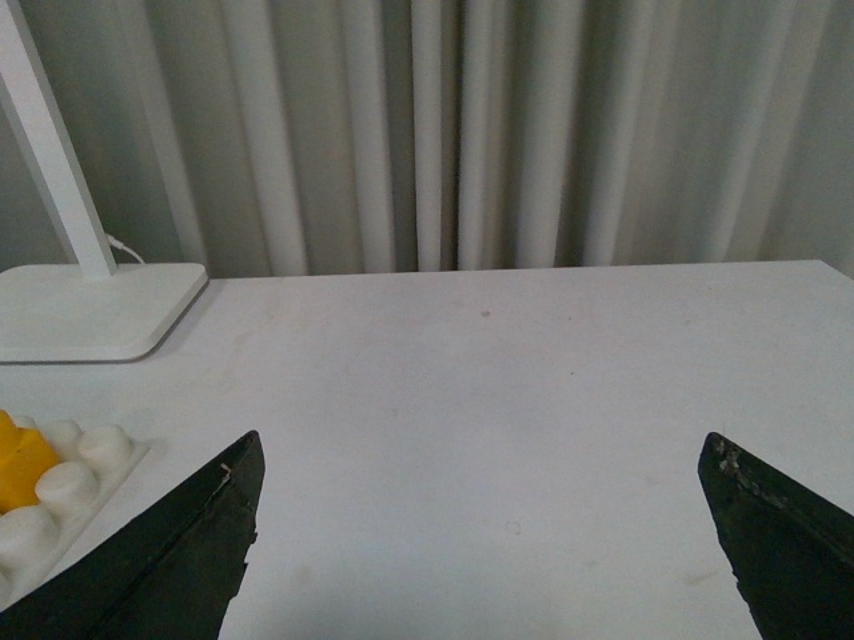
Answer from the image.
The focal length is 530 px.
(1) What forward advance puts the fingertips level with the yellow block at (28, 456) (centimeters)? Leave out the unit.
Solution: 14.4
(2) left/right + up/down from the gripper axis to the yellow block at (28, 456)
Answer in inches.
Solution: left: 9.2 and down: 5.6
